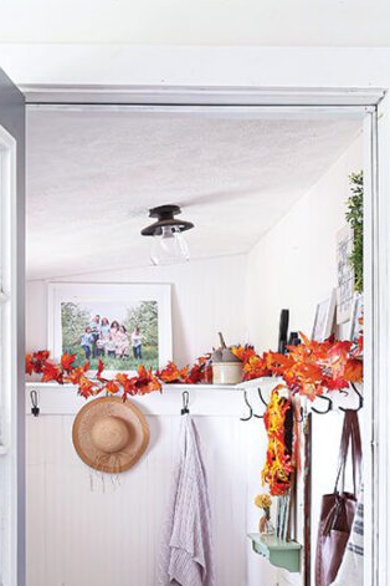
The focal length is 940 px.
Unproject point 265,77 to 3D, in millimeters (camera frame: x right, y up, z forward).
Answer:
(152, 470, 2188)

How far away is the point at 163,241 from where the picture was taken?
4.33 metres

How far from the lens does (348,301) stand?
3084 millimetres

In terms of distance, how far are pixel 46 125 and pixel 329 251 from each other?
1156 millimetres

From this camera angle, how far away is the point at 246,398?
4896mm

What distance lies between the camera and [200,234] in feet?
16.3

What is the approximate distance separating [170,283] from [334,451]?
2426 millimetres

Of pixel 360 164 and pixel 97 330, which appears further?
pixel 97 330

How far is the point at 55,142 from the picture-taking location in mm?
3289

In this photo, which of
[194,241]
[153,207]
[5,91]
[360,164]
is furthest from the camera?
[194,241]

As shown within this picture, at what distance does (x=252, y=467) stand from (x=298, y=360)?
2.36 meters

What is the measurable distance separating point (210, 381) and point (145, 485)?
70 cm

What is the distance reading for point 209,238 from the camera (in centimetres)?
508

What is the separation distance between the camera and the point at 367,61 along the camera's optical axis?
87.2 inches

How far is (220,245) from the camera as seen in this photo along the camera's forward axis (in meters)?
5.31

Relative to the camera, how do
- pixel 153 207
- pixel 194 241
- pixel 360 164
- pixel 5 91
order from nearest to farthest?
pixel 5 91 < pixel 360 164 < pixel 153 207 < pixel 194 241

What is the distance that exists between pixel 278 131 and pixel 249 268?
7.54ft

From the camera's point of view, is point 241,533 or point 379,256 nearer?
point 379,256

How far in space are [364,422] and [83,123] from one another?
1430mm

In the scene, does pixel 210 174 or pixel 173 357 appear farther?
pixel 173 357

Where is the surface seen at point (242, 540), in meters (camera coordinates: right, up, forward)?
(0.27, -1.38, 5.18)

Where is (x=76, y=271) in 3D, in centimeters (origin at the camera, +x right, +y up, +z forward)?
(-69, 12, 547)

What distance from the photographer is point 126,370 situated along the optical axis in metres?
5.42
